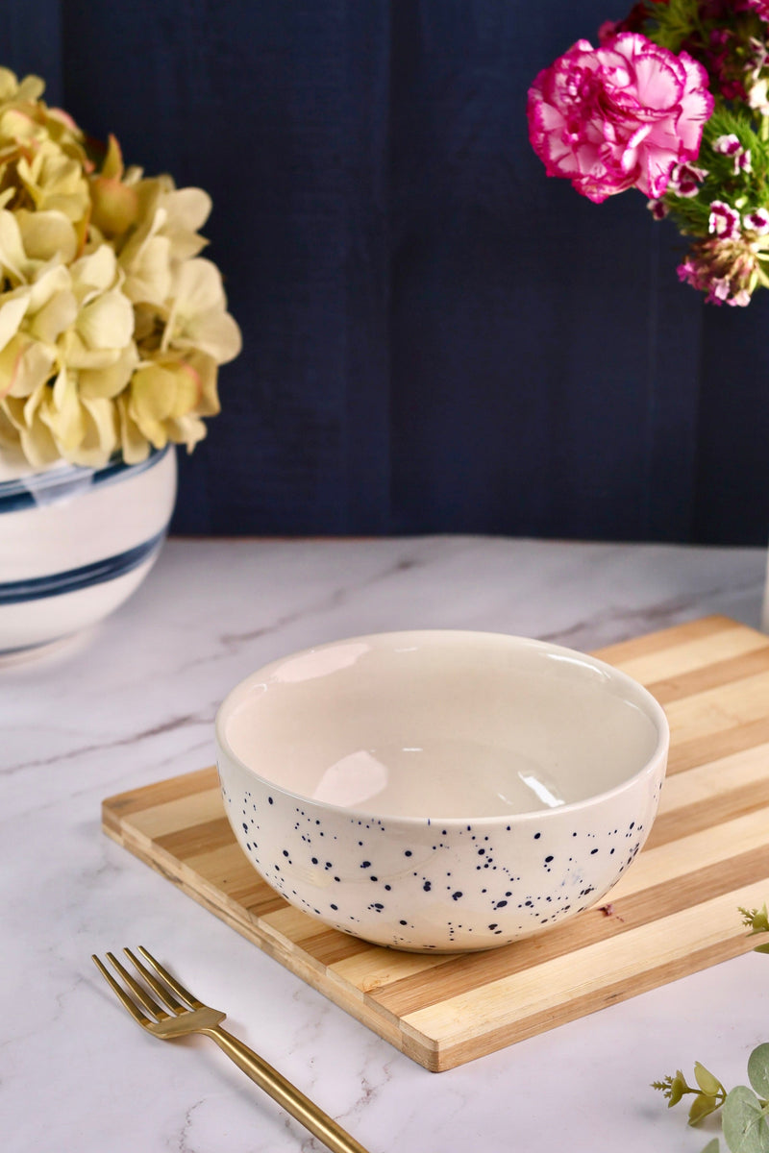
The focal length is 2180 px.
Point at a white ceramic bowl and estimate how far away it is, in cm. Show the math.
Position in the image: (440, 783)
Edges: (223, 779), (658, 786)
Apparent size = sqrt((658 - 223)^2 + (786 - 779)^2) = 435 px
Physical size ≈ 15.2 cm
Depth = focal length * physical size / apparent size = 2180 * 15.2 / 435 = 76.2 cm
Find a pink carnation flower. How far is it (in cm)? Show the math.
Position in the image: (618, 115)
Edges: (531, 136), (710, 94)
Apparent size = sqrt((710 - 531)^2 + (136 - 94)^2) = 184 px
Physical size ≈ 7.0 cm
Depth = focal length * physical size / apparent size = 2180 * 7.0 / 184 = 82.9 cm
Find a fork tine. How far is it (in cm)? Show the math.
Position in the image: (121, 993)
Edges: (91, 953), (146, 1024)
Apparent size = sqrt((146 - 91)^2 + (1024 - 953)^2) = 90 px
Physical size ≈ 2.9 cm
Depth = focal length * physical size / apparent size = 2180 * 2.9 / 90 = 70.2 cm
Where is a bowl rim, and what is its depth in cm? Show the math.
Position in the image: (435, 819)
Edges: (214, 728), (668, 736)
Apparent size = sqrt((668 - 214)^2 + (736 - 728)^2) = 454 px
Physical size ≈ 14.5 cm
Depth = focal length * physical size / apparent size = 2180 * 14.5 / 454 = 69.6 cm
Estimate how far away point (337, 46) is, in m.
1.054
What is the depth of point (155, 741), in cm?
89.0
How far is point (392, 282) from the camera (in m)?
1.096
